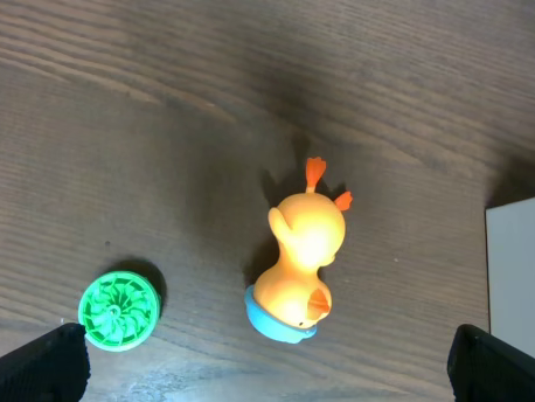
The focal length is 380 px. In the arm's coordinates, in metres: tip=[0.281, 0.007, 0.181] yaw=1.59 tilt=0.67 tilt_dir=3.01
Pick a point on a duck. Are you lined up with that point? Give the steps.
Duck: at (287, 298)
Spot straight below the gripper: (229, 308)
Error right in the picture ≈ 0.034 m
Error up in the picture ≈ 0.008 m
Picture right, in the arm's axes = (cos(yaw), sin(yaw)) = (cos(1.59), sin(1.59)) = (-0.019, 1.000)
Picture up, in the arm's axes = (-sin(yaw), cos(yaw)) = (-1.000, -0.019)
Move = error right × picture right + error up × picture up = 0.034 × (-0.019, 1.000) + 0.008 × (-1.000, -0.019) = (-0.009, 0.034) m
Goal = tip + move = (0.281, 0.007) + (-0.009, 0.034) = (0.272, 0.041) m
Distance to move = √((-0.009)² + 0.034²) = 0.035 m
Lined up (within 0.02 m)? 0.035 ≥ 0.02, so no
